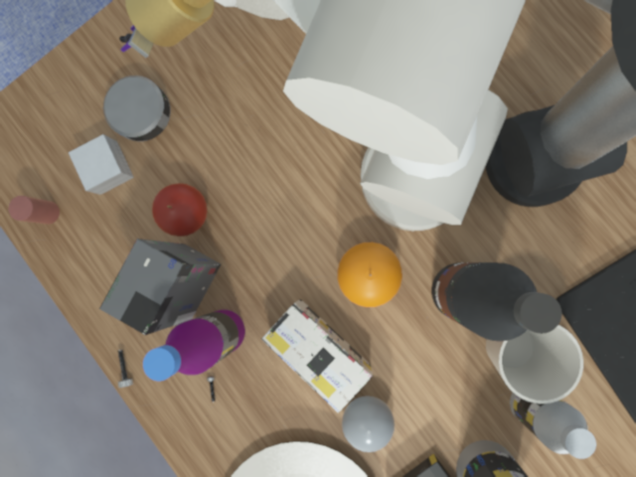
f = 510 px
Q1. How far from the cylinder near column 34, row 210 is the point at column 74, row 458?
A. 38.4cm
B. 19.5cm
A1. A

Q2. In this picture, how far from the camera is the point at column 616, row 391?
A. 107.6cm
B. 64.9cm
A2. B

Q3. what depth is the bottle near column 556, row 425 at
A. 35.0cm
B. 54.4cm
C. 84.7cm
A3. B

